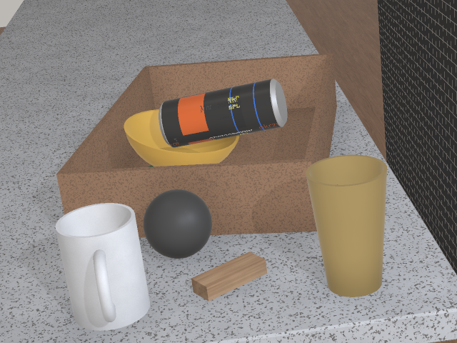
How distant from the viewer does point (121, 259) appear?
781 millimetres

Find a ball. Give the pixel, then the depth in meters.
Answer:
[177,224], 0.868 meters

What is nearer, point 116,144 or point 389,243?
point 389,243

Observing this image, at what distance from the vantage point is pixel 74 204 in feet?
3.14

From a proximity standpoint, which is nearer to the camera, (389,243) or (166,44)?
(389,243)

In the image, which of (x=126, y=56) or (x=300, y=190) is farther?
(x=126, y=56)

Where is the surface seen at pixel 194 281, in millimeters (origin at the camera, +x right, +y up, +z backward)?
(-30, -98, -833)

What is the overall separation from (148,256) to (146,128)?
0.20m

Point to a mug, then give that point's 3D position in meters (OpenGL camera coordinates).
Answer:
(103, 266), at (-0.100, -0.076, -0.749)

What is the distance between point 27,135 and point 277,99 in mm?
465

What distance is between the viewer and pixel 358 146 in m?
1.12

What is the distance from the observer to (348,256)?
30.82 inches

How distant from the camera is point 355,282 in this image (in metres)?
0.79

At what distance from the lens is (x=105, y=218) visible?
2.723 ft

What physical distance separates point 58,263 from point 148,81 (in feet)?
1.37

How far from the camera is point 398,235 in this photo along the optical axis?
898mm

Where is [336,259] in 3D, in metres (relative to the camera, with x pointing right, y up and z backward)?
(0.092, -0.075, -0.789)

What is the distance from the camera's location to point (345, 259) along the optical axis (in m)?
0.79

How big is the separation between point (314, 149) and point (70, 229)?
261mm
